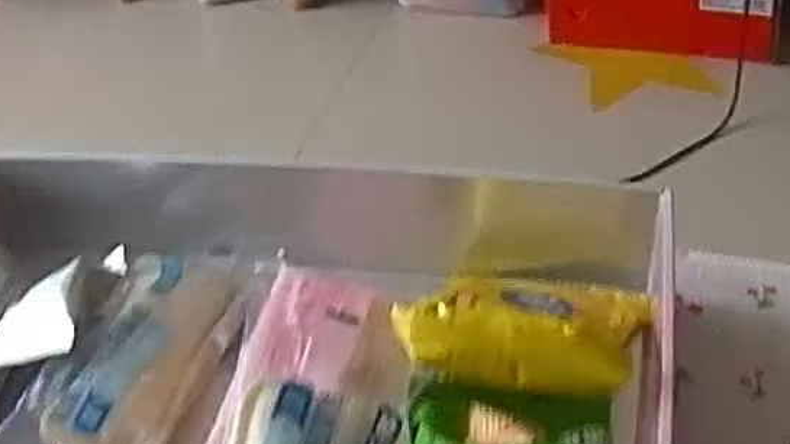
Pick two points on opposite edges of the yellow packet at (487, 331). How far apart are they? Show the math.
Actual size ≈ 6.2 cm
Opposite edges: (395, 322), (628, 345)
Apparent size = √((628 - 395)² + (345 - 322)²) = 234 px
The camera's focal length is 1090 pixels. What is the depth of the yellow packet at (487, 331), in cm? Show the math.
Distance from the camera = focal length × actual size / apparent size = 1090 × 6.2 / 234 = 28.9 cm
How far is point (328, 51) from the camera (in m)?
1.085
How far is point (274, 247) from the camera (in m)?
0.374
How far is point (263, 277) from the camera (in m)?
0.362
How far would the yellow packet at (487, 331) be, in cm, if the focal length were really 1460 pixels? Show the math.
Distance from the camera = focal length × actual size / apparent size = 1460 × 6.2 / 234 = 38.7 cm
